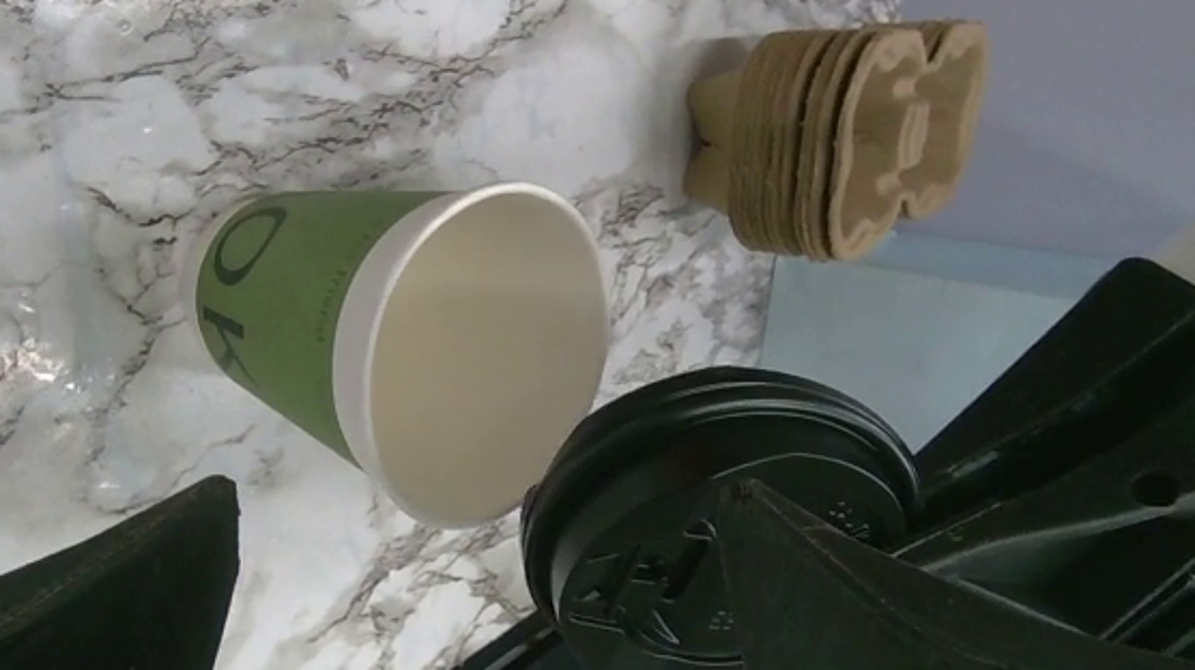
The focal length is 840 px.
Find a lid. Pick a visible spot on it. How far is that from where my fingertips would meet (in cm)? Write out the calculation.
Where the fingertips would meet: at (476, 499), depth ≈ 14.9 cm
Lid: at (620, 552), depth ≈ 16.7 cm
Forward = object depth - fingertip depth = 16.7 - 14.9 = 1.8 cm
Right of the fingertips ≈ 2.8 cm
Down from the fingertips ≈ 1.3 cm
Total distance = sqrt(forward^2 + right^2 + down^2) = sqrt(1.8^2 + 2.8^2 + 1.3^2) = 3.6 cm
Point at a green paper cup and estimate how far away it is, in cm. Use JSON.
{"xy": [424, 329], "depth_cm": 21.6}
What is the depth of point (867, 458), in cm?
16.9
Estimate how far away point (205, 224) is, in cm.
26.1
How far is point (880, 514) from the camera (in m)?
0.175
